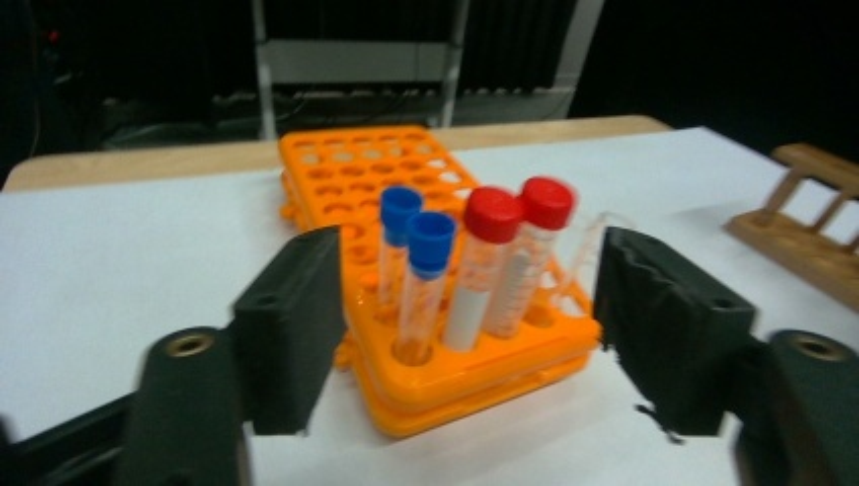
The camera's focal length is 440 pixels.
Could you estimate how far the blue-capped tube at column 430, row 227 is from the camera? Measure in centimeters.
roughly 14.9 cm
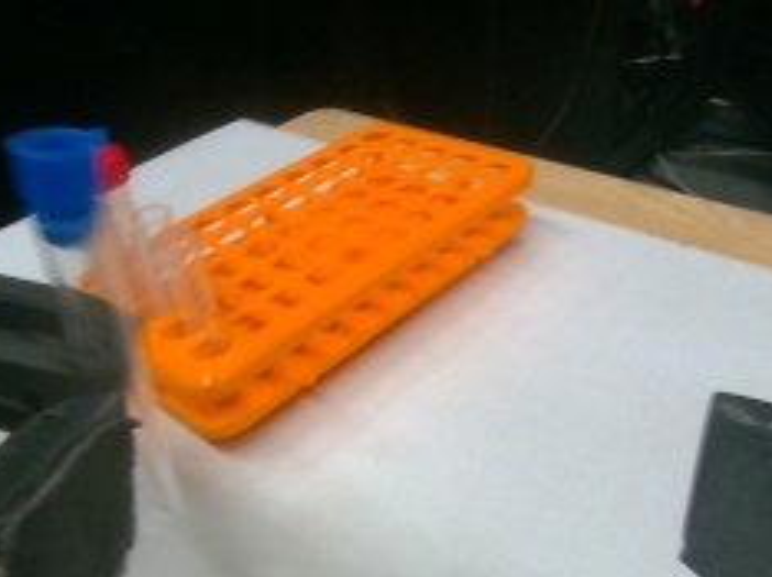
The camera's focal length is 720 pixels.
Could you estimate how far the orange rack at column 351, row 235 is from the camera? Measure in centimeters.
roughly 35.9 cm
